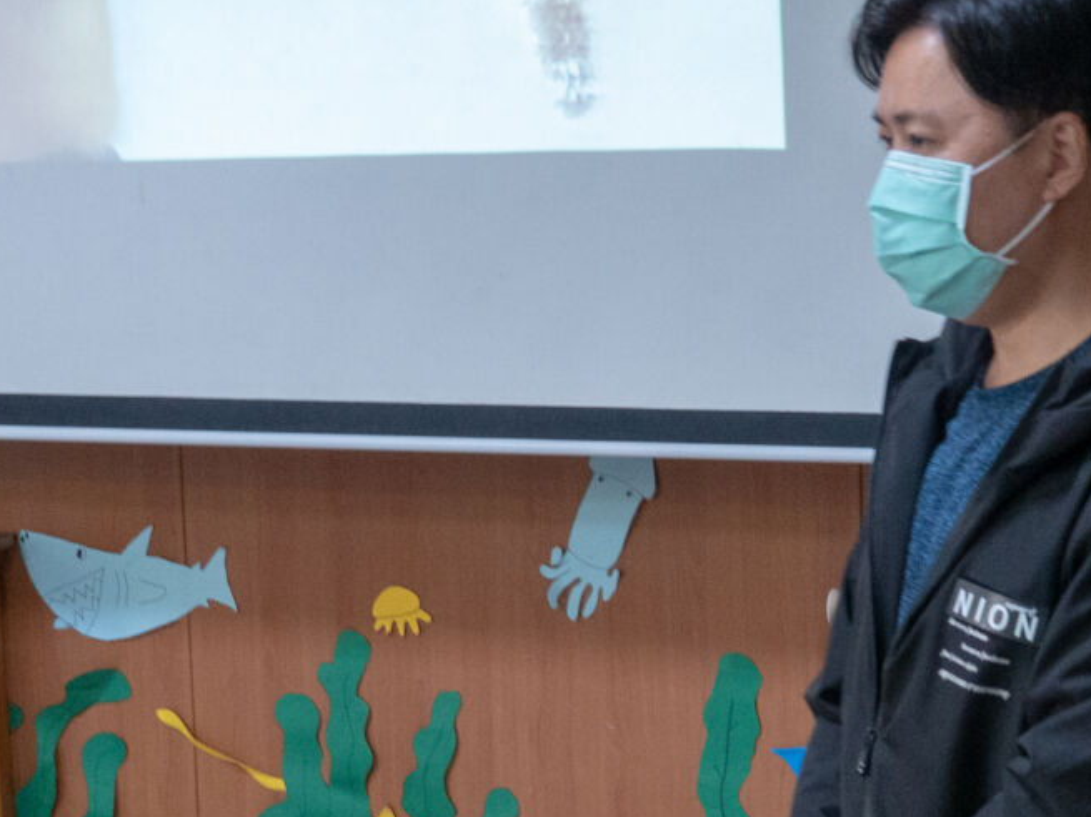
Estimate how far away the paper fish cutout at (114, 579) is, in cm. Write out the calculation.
Edges: (34, 587), (228, 578)
True size ≈ 32.2 cm
Size in the image = √((228 − 34)² + (587 − 578)²) = 194 px
Focal length ≈ 2820 px
Distance = focal length × true size ÷ size in the image = 2820 × 32.2 ÷ 194 = 468.1 cm
